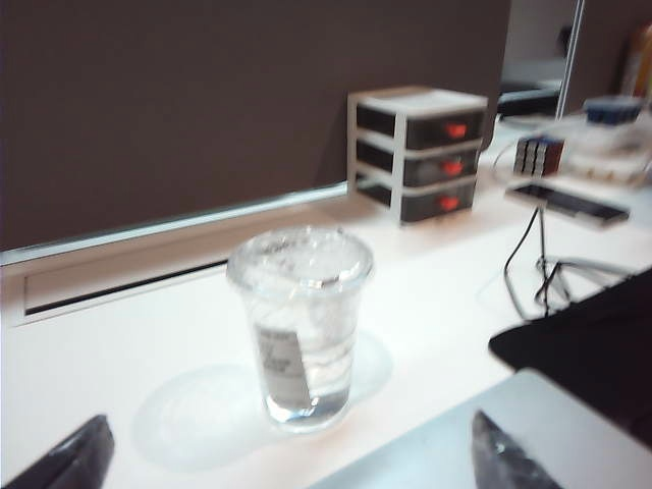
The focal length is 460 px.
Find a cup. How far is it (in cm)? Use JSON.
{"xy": [300, 277], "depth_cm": 28.0}
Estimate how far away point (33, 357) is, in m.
0.398
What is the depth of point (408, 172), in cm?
60.3
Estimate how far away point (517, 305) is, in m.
0.463
